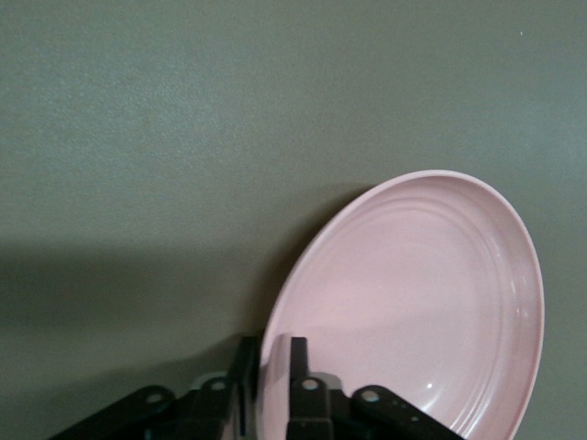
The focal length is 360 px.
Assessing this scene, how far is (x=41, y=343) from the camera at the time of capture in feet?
0.42

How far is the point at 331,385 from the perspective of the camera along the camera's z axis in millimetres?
168

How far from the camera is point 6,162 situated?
0.12 meters

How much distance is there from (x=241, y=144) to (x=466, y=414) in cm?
21.0

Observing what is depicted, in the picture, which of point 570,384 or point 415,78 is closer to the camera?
point 415,78

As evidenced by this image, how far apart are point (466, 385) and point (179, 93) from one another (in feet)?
0.76

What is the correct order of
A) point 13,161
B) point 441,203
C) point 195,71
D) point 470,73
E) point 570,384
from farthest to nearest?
point 570,384 → point 470,73 → point 441,203 → point 195,71 → point 13,161

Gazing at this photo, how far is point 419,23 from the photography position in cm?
19.7

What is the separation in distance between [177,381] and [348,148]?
0.14 meters

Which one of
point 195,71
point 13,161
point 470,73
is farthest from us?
point 470,73

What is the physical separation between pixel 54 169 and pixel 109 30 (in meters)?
0.06

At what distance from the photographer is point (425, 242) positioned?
19.6 centimetres

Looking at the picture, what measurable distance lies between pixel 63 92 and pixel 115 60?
0.02 m

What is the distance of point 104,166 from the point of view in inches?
5.27

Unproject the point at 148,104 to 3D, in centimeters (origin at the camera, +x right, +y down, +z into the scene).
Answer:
(-5.8, -4.7, 13.9)

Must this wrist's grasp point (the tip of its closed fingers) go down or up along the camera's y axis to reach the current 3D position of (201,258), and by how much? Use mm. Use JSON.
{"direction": "up", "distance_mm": 48}

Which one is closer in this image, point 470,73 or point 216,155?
point 216,155

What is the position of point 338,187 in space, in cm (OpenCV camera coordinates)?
(2.2, -1.9, 18.0)

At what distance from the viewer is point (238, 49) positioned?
15.3 cm

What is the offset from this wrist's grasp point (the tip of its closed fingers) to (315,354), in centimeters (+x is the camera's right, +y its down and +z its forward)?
(2.0, 0.0, 0.6)

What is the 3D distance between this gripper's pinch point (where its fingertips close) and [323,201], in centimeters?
7.8

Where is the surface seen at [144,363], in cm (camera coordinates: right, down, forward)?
(-6.2, 5.7, 14.5)

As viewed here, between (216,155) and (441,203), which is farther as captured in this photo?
(441,203)

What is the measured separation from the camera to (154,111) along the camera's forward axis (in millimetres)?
140

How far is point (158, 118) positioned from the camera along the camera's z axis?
0.14m

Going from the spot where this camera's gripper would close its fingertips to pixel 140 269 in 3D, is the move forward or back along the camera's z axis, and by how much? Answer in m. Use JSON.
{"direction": "back", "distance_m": 0.022}

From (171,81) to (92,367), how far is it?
11.7 cm
